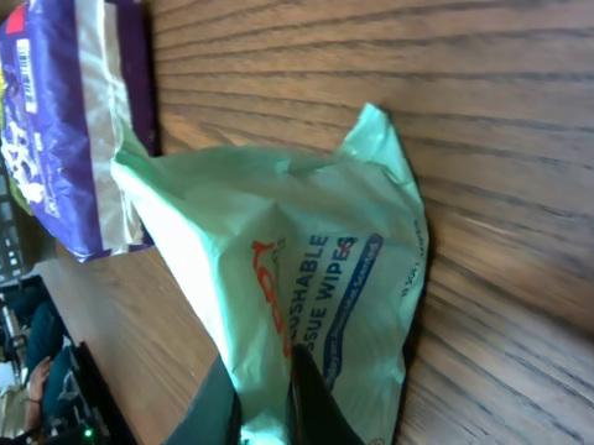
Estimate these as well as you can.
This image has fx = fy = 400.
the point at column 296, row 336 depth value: 3.7 inches.
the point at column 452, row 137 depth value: 3.8 inches.
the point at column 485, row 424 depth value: 4.2 inches.
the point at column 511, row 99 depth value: 3.4 inches.
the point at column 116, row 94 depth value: 7.4 inches.
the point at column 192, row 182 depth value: 3.1 inches.
